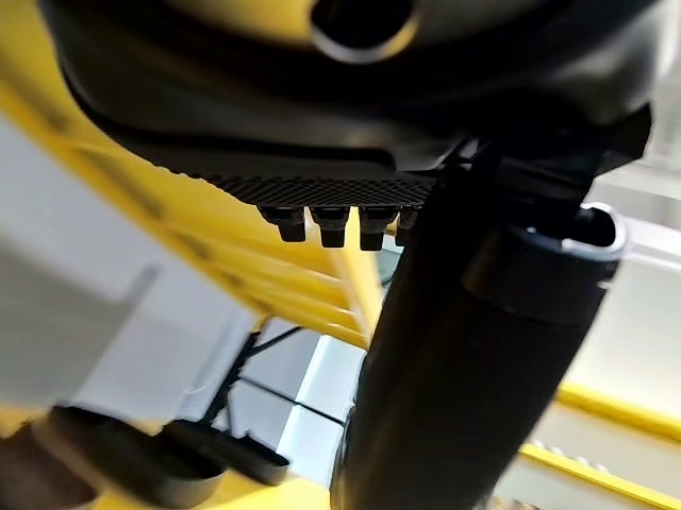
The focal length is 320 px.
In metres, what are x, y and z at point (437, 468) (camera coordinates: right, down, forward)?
(0.017, 0.043, 0.069)

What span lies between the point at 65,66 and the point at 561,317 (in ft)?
0.299

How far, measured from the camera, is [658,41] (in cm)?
4.4

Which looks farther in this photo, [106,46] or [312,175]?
[312,175]

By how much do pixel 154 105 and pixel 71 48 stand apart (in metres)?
0.012

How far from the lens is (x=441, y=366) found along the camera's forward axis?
0.063 meters

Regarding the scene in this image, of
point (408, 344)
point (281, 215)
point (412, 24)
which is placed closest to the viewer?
point (412, 24)

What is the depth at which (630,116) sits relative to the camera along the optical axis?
0.167ft

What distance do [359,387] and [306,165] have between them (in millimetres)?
54

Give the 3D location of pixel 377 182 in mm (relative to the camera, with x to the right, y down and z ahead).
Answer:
(5, -20, 75)

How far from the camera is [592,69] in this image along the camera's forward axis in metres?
0.046

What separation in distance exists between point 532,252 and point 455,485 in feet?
0.175

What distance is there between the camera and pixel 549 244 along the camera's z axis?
0.052 meters

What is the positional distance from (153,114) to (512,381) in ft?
0.265

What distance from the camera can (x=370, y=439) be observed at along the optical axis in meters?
0.073

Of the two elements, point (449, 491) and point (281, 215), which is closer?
point (449, 491)

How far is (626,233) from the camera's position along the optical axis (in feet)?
0.198

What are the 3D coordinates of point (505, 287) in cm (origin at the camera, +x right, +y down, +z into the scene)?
(2.6, 0.3, 5.6)

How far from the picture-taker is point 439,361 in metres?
0.062

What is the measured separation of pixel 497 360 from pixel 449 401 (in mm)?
13

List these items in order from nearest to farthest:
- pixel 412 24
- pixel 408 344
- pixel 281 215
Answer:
pixel 412 24 → pixel 408 344 → pixel 281 215

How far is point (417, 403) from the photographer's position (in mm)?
66
